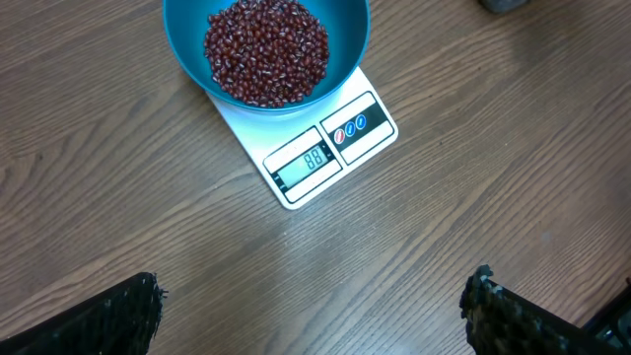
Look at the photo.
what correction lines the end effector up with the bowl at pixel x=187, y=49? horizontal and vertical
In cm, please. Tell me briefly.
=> Correction is 11.1 centimetres left and 5.1 centimetres up.
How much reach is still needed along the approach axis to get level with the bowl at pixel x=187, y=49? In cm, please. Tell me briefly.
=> Looks like 22.5 centimetres.
